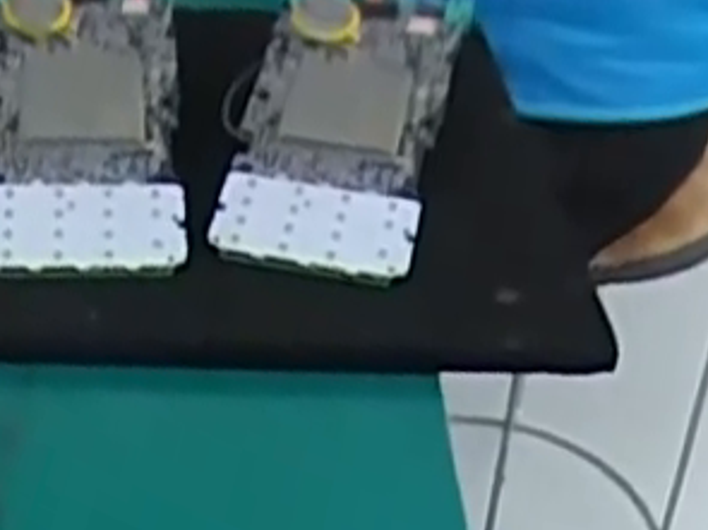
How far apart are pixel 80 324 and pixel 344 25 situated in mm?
163

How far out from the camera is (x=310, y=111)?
48.4cm

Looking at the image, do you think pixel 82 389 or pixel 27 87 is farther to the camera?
pixel 27 87

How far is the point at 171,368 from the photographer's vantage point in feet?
1.343

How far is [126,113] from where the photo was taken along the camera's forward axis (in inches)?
18.40

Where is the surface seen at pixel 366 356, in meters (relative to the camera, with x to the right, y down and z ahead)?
(0.004, 0.028, 0.419)

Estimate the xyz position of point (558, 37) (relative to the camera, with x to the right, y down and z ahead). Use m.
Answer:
(0.141, -0.159, 0.981)

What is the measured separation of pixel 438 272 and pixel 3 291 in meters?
0.138

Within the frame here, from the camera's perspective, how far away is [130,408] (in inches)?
15.90

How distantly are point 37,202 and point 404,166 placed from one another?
123mm

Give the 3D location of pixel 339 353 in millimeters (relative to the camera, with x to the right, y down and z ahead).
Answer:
(-4, 27, 419)

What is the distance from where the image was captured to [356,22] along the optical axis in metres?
0.505

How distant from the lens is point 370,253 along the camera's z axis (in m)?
0.448

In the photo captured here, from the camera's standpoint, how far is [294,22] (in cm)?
51.2

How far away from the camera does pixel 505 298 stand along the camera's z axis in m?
0.444

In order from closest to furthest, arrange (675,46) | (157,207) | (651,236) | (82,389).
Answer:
(82,389) < (157,207) < (675,46) < (651,236)

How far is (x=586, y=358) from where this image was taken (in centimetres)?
43.1

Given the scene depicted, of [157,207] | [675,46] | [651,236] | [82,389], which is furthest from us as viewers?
[651,236]

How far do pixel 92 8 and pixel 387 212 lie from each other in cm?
13.4

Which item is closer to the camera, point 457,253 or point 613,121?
point 457,253

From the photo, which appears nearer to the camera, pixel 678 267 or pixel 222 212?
pixel 222 212

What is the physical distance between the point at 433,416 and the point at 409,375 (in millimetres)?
14

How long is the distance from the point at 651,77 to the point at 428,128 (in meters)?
0.555
